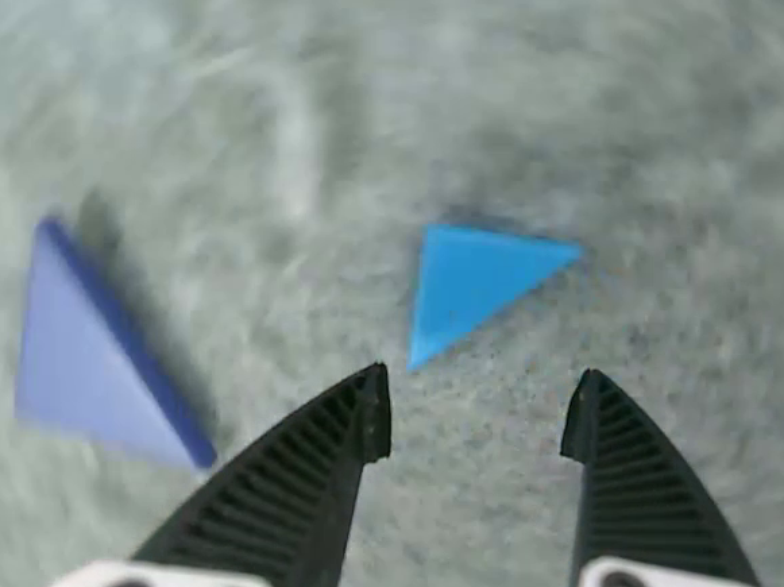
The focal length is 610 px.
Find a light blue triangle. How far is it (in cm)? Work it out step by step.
Location: (477, 284)
Edge pixels: (438, 224), (497, 312)
Span in the image = √((497 − 438)² + (312 − 224)²) = 106 px
Real span ≈ 2.6 cm
Distance from the camera = focal length × real span ÷ span in the image = 610 × 2.6 ÷ 106 = 15.0 cm
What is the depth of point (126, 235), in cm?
15.4
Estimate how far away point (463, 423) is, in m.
0.163
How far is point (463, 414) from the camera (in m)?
0.163
